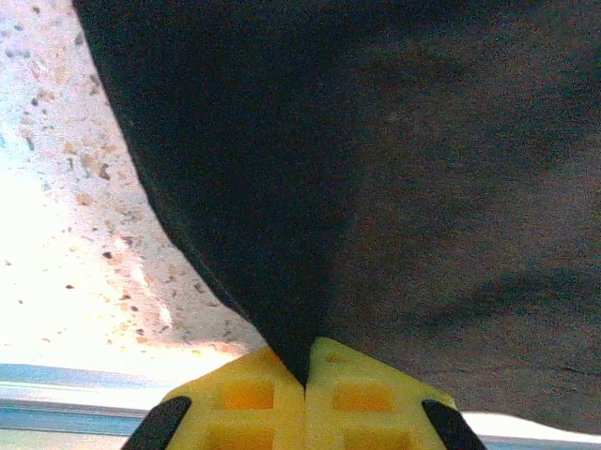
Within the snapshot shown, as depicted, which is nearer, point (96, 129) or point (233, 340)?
point (96, 129)

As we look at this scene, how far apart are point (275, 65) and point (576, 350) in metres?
0.115

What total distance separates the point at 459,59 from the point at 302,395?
2.94 inches

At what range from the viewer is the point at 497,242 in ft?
0.310

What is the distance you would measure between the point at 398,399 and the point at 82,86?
0.089 m

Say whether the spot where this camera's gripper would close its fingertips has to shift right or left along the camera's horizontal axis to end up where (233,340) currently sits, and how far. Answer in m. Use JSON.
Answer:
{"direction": "left", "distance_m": 0.020}

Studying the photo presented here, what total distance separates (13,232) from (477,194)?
114mm

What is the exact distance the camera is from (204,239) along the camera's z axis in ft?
0.293

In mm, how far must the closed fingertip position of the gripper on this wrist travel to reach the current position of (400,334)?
29

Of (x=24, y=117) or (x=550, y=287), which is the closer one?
(x=24, y=117)

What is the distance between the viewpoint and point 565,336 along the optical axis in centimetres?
10.4

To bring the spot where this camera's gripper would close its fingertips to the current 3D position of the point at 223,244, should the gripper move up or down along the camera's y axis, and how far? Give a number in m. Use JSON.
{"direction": "up", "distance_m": 0.029}

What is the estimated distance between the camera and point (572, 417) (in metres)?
0.119

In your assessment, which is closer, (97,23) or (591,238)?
(97,23)

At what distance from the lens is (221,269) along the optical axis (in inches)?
3.60

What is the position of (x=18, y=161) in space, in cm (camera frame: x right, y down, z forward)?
(-6.4, -1.4, 8.2)

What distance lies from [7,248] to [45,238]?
10mm

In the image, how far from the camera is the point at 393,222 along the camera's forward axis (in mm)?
92

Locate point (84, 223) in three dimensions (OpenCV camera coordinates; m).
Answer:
(-0.052, 0.000, 0.088)

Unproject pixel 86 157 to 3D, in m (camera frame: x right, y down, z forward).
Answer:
(-0.049, -0.015, 0.083)

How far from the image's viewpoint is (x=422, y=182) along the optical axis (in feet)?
0.290

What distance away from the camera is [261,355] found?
0.260 ft

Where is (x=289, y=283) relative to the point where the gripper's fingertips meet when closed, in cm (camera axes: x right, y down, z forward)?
(-0.4, -1.9, 0.3)

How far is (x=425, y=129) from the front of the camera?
8.4 cm

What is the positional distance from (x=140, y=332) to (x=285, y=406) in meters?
0.057
